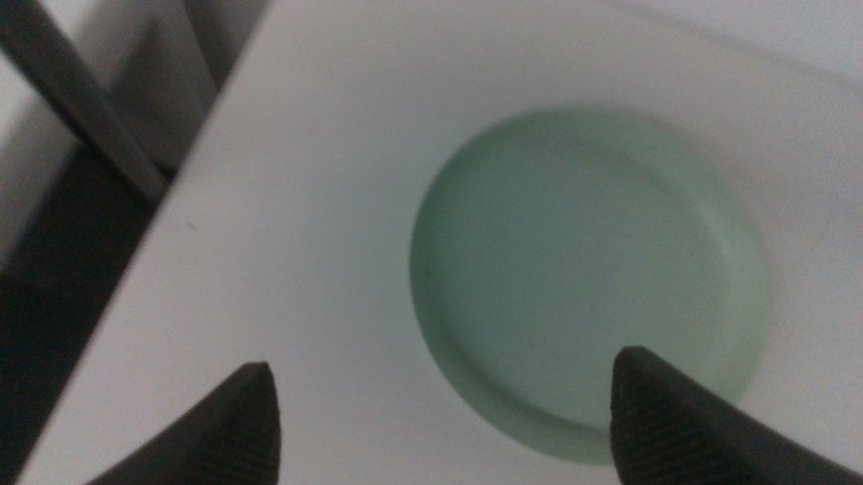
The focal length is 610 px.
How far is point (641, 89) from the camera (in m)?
0.38
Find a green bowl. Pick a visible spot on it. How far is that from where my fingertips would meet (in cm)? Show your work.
Where the fingertips would meet: at (451, 401), depth ≈ 11.9 cm
Green bowl: at (591, 275), depth ≈ 33.2 cm
Forward = object depth − fingertip depth = 33.2 − 11.9 = 21.3 cm
Right of the fingertips ≈ 8.3 cm
Down from the fingertips ≈ -1.3 cm
Distance = √(forward² + right² + down²) = √(21.3² + 8.3² + (-1.3)²) = 22.9 cm
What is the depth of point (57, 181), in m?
0.35
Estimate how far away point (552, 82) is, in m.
0.37
